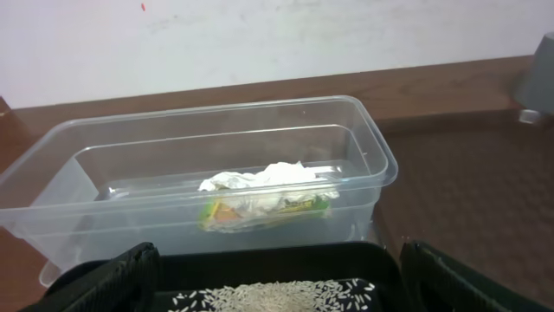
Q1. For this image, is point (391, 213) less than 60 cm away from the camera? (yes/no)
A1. yes

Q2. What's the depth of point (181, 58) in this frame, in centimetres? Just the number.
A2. 55.9

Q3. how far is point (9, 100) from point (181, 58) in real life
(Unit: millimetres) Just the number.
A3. 376

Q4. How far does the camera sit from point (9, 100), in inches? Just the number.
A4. 22.9

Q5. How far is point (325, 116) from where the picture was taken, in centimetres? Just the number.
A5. 30.4

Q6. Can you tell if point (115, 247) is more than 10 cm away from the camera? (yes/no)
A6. yes

